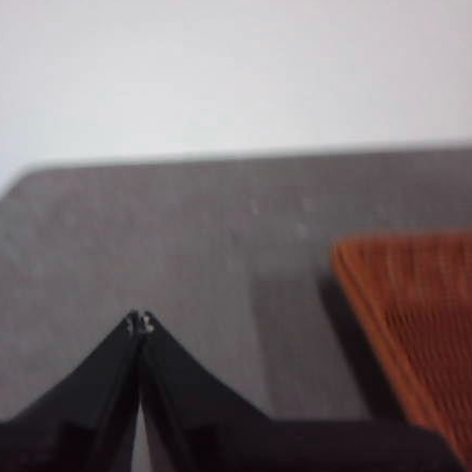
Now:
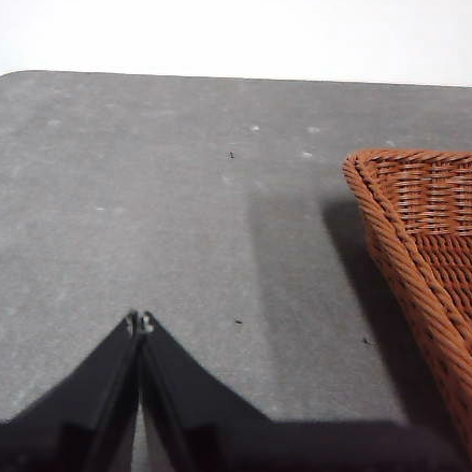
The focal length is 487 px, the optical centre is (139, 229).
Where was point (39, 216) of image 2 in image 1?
[61, 312]
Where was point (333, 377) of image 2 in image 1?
hidden
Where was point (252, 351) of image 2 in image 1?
hidden
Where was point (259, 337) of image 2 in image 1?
hidden
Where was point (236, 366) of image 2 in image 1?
hidden
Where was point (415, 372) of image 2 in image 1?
hidden
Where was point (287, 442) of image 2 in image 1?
on the gripper
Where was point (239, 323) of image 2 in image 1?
hidden
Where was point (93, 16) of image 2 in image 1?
[99, 116]
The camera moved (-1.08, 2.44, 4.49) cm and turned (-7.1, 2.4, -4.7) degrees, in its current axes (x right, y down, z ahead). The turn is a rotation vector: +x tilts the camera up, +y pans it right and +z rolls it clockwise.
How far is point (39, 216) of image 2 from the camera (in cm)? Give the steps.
Match in image 1: (61, 312)
Lens distortion: small
Without the rotation = (61, 312) rotated by (7.1, -2.4, 4.7) degrees = (37, 244)
Shift in y = 244 - 216 = 28 px
Pixels from centre = 244 - 229 = 15 px
Depth = (focal length * move down - pixels from centre * move ahead) / shift = (487 * 2.44 - 15 * 4.49) / 28 = (1188.28 - 67.35) / 28 = 1120.93 / 28 = 40.0 cm
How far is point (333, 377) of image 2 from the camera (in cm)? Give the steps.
Match in image 1: hidden, so can't triangulate
Estimated depth: about 26.2 cm
